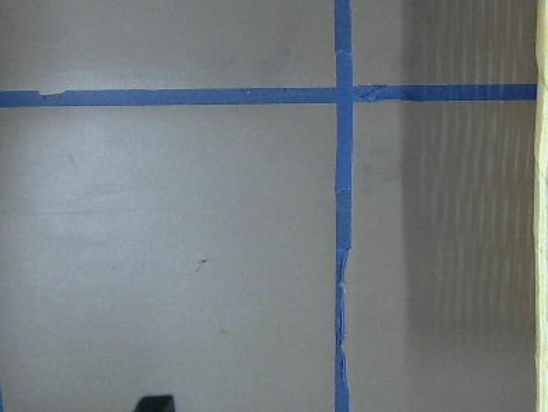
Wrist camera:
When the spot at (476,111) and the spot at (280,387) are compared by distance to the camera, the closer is the spot at (476,111).
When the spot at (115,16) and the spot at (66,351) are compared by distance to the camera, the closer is the spot at (115,16).
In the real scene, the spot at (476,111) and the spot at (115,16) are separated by 0.229 m, point to point.
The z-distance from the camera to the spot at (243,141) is 0.410 m.
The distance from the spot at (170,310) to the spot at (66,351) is 0.080 m.
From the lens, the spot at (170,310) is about 0.447 m away.
